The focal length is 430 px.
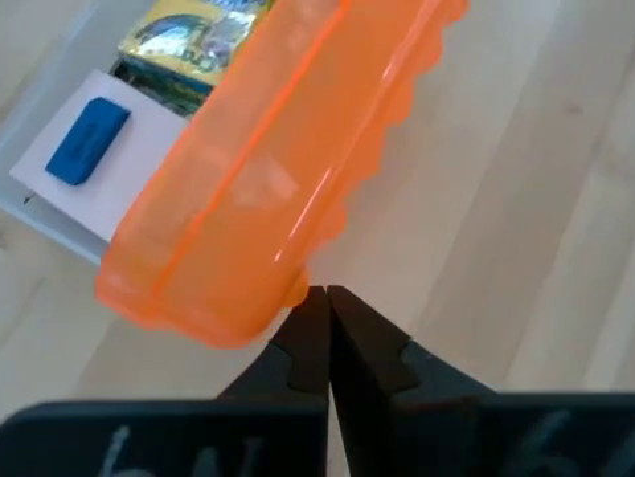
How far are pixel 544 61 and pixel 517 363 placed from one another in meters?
0.176

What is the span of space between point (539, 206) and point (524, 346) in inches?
2.95

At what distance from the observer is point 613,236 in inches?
9.10

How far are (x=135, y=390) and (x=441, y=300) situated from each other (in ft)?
0.531

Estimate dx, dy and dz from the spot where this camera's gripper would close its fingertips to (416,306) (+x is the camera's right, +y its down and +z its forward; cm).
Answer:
(4.6, 1.6, 11.2)

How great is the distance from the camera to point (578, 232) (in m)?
0.232

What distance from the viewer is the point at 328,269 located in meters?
0.227

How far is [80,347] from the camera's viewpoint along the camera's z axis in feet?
0.713

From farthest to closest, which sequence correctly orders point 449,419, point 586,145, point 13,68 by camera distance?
point 13,68, point 586,145, point 449,419

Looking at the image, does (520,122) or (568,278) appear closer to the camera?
(568,278)

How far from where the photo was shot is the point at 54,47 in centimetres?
27.1

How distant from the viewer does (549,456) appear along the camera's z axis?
0.037 meters

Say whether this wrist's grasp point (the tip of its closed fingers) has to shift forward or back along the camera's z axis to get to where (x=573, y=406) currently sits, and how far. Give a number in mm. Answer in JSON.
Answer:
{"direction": "back", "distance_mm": 73}

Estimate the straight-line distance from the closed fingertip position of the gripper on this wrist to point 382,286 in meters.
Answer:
0.119

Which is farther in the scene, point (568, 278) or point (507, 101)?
point (507, 101)

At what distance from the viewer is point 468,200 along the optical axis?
0.238 m

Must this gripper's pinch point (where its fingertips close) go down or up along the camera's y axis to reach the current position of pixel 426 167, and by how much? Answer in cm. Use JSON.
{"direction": "up", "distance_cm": 5.8}

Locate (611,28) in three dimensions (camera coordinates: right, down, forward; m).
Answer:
(0.176, -0.126, 0.268)

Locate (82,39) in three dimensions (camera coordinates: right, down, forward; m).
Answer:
(-0.156, -0.132, 0.272)

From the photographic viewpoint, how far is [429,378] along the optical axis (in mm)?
65

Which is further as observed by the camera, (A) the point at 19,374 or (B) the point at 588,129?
(B) the point at 588,129

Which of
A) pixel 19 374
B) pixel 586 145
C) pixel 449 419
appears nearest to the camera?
pixel 449 419

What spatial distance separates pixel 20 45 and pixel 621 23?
38.3cm

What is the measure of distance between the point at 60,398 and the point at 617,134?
33.1 cm

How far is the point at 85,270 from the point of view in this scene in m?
0.229

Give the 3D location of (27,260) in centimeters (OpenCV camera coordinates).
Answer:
(-16.5, 1.2, 23.1)

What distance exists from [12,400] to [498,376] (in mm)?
245
